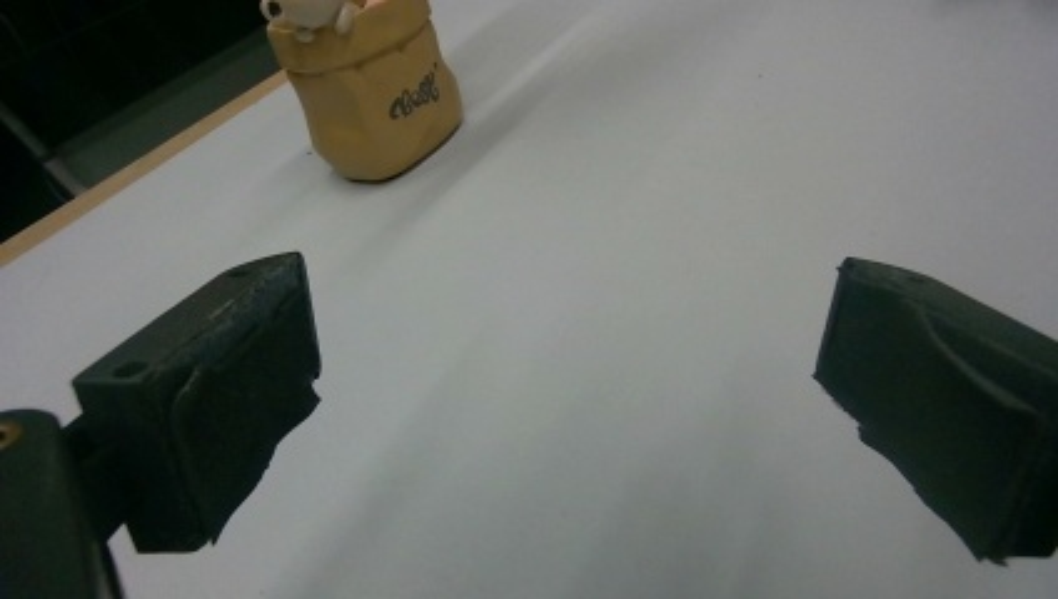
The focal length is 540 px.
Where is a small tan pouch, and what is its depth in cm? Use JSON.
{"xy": [373, 81], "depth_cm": 25.1}
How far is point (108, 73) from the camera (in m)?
1.41
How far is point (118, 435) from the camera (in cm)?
6.3
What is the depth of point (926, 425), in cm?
7.2
